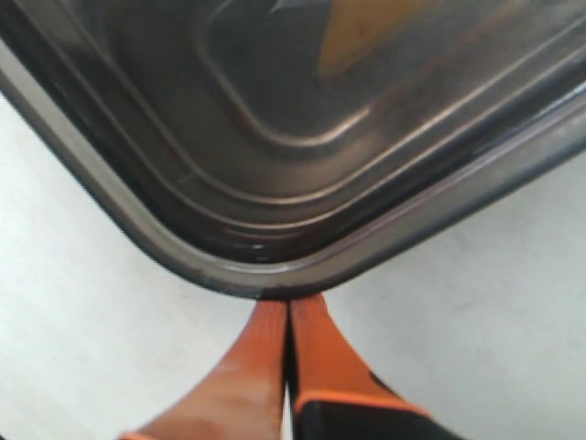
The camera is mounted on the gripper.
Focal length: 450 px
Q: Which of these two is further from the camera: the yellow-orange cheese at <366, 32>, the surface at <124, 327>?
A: surface at <124, 327>
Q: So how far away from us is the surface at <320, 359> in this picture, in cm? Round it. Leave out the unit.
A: 8
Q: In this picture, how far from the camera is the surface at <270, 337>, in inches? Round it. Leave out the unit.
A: 3
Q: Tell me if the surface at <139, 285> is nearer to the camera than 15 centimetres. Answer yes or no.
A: No.
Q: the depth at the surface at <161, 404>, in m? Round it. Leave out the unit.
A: 0.21
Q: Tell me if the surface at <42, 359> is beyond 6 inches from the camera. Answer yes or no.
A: Yes.
